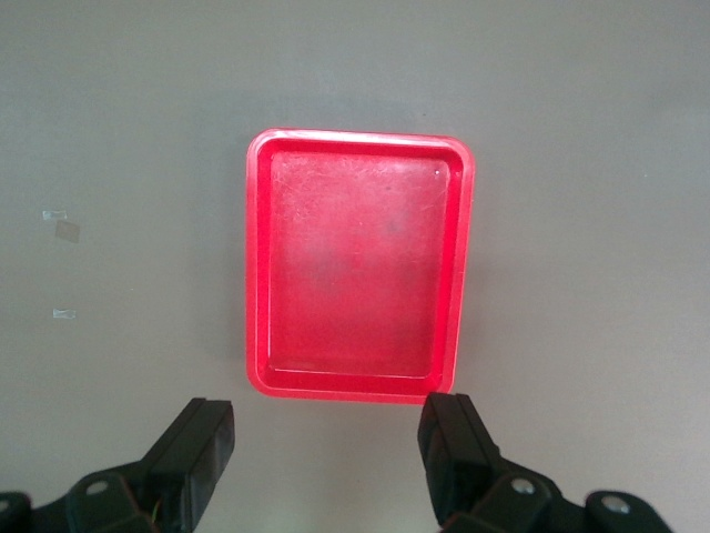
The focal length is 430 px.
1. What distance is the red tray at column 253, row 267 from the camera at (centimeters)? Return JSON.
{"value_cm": 52.4}
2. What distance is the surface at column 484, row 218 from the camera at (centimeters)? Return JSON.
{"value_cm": 53.2}
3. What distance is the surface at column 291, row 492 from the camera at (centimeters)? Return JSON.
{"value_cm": 61.2}
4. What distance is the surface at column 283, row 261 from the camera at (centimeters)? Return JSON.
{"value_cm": 54.7}
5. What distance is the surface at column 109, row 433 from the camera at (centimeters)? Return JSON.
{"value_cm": 60.0}
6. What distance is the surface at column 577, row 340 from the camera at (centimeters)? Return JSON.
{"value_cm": 56.0}
